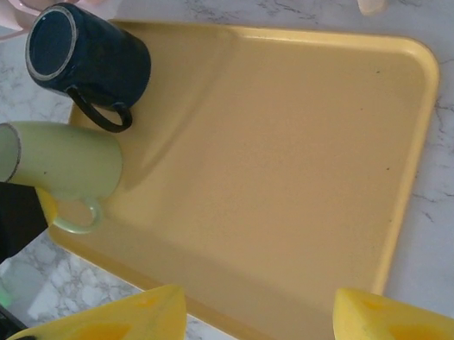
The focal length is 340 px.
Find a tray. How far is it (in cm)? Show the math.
Pixel: (284, 178)
Opposite edges: (198, 317), (290, 30)
Span in the image = √((290 - 198)² + (317 - 30)²) = 301 px
Actual span ≈ 27.3 cm
Depth = focal length · actual span / span in the image = 340 · 27.3 / 301 = 30.8 cm
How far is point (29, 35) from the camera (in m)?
0.323
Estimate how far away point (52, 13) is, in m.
0.313
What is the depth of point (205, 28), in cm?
34.0
